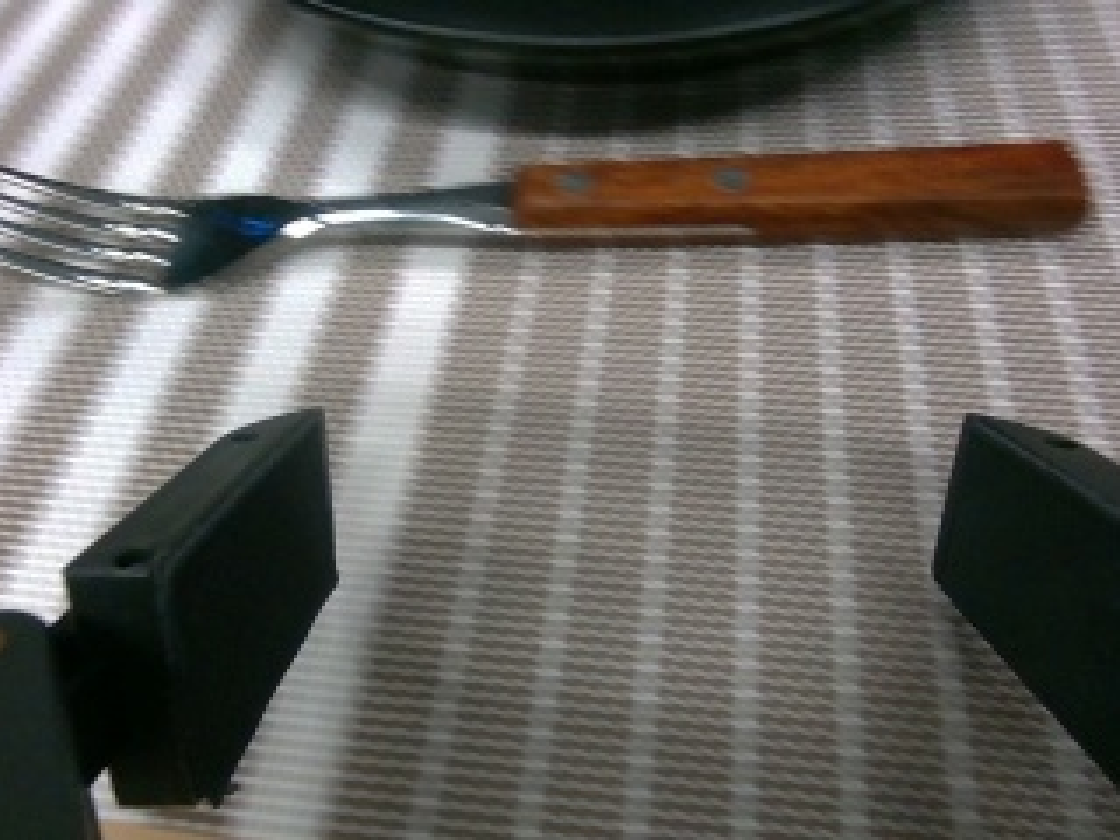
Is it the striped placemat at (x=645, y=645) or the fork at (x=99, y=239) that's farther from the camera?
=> fork
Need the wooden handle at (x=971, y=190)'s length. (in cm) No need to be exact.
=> 10
